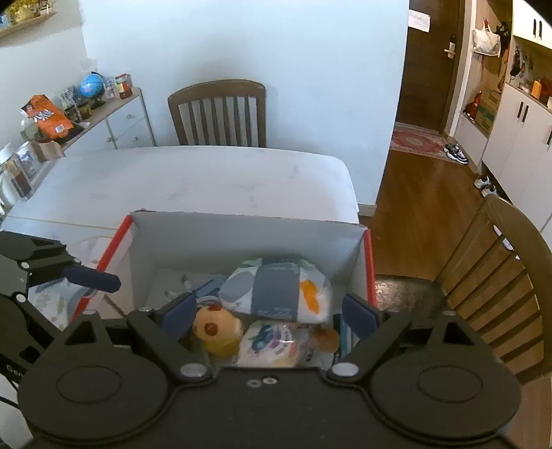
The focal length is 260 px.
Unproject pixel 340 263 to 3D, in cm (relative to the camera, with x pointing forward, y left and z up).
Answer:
(28.8, -8.0, -3.2)

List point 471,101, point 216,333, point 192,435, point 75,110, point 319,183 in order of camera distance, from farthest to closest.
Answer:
1. point 471,101
2. point 75,110
3. point 319,183
4. point 216,333
5. point 192,435

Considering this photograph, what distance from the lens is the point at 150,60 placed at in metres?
0.953

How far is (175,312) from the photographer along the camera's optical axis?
0.338ft

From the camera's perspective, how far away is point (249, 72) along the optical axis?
98.0 cm

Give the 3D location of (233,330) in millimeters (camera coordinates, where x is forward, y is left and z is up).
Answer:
(217, 34, -84)

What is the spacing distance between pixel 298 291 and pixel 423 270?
4.209ft

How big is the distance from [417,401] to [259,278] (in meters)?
0.209

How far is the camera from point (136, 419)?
1.40 inches

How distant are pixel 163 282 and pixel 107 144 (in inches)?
38.70

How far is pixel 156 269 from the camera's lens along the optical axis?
33.6 centimetres

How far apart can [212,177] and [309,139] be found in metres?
0.833

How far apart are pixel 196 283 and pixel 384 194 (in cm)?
162.4

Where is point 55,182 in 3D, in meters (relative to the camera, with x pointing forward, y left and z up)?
(0.573, 0.672, 0.166)

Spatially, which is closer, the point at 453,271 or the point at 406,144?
the point at 453,271

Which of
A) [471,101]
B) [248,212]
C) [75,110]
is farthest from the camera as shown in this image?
[471,101]

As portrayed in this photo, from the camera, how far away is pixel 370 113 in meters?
1.030

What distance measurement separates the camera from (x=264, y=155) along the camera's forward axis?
554mm

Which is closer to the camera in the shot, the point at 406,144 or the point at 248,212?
the point at 248,212

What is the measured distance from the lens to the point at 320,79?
960mm

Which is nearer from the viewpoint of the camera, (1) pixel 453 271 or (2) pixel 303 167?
(2) pixel 303 167

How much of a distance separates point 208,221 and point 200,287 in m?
0.098

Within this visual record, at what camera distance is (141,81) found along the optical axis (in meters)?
1.039
